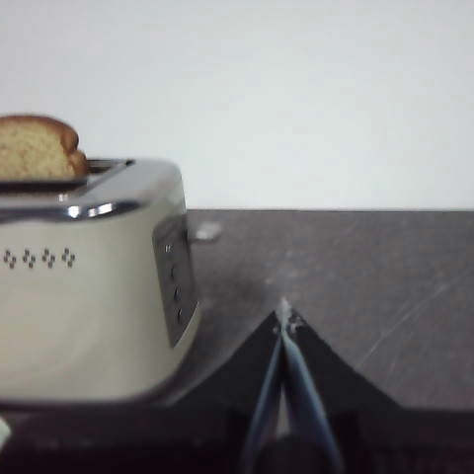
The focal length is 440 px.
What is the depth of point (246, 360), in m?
0.10
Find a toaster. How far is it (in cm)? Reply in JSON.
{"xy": [80, 308], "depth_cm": 31.8}
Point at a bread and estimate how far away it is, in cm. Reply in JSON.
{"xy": [12, 147], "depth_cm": 37.6}
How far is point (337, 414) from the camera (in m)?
0.07
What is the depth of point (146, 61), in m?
0.73
